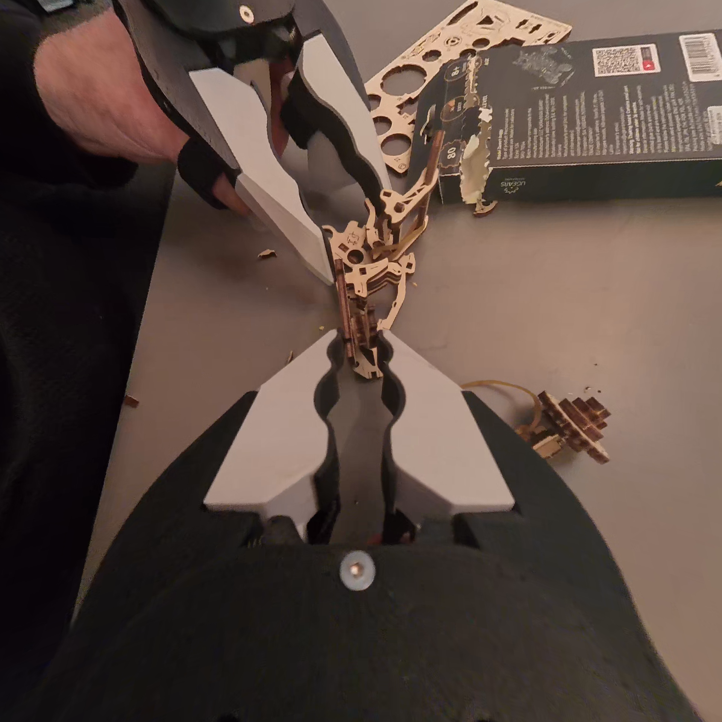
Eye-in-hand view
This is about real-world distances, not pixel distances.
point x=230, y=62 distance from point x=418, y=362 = 15.8 centimeters
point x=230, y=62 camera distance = 13.5 centimeters
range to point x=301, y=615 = 4.4 centimeters
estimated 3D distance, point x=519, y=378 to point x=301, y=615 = 14.5 centimeters
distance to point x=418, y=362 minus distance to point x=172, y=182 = -14.5 centimeters
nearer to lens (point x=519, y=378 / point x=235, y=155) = point x=235, y=155
